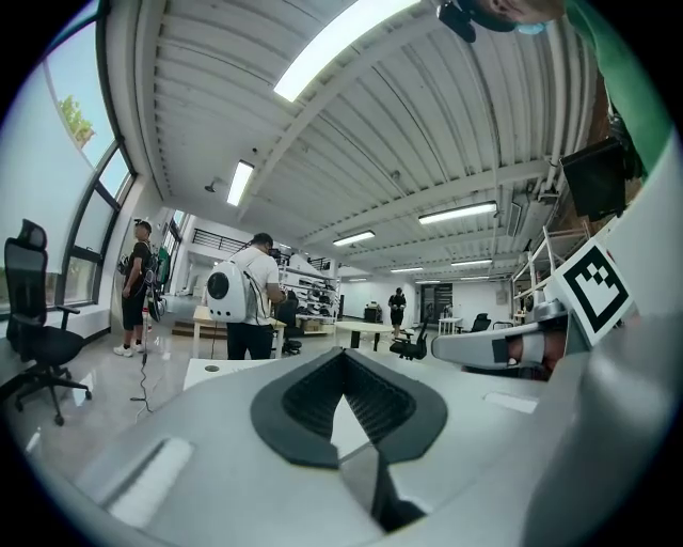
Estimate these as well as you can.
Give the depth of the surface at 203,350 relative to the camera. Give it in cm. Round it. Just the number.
190

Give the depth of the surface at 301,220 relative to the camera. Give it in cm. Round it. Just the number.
353

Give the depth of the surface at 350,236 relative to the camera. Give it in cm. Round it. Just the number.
338

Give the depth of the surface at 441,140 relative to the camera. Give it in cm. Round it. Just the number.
128

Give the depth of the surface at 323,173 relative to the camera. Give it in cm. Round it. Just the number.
207

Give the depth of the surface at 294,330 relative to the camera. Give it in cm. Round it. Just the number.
257

